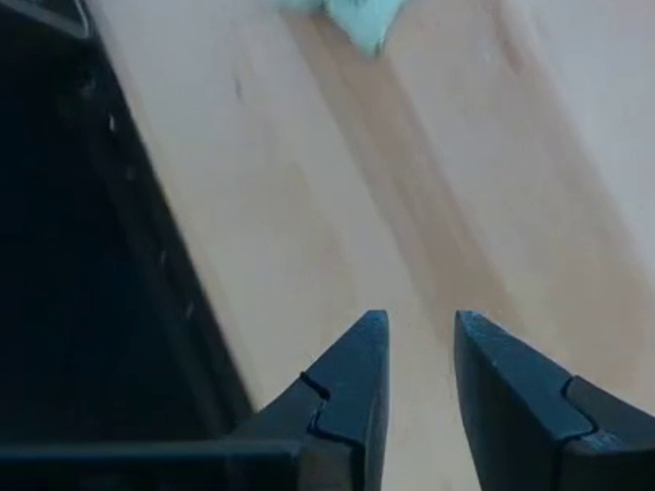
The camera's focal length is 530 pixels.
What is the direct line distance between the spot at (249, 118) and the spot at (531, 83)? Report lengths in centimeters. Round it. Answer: 10 cm
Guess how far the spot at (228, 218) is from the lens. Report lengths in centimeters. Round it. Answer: 20 cm
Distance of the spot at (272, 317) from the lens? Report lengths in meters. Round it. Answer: 0.19 m
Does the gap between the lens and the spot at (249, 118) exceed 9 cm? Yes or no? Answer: Yes
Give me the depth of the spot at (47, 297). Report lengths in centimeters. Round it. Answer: 22 cm
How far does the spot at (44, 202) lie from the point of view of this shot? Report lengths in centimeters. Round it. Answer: 22 cm
